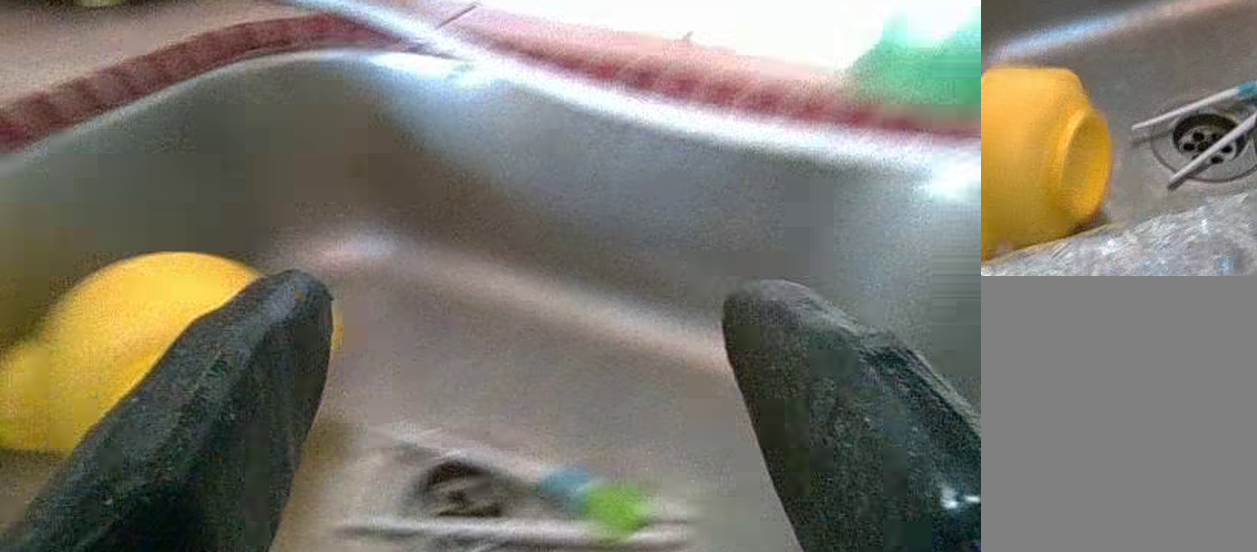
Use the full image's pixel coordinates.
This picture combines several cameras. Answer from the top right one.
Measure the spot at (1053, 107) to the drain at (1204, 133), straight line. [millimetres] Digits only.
155
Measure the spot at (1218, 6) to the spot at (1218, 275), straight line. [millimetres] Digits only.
382
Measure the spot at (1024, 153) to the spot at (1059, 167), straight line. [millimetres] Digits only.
19
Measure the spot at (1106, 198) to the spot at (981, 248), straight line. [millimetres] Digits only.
103
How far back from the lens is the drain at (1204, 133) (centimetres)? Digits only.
37.4
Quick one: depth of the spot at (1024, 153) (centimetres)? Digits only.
24.6
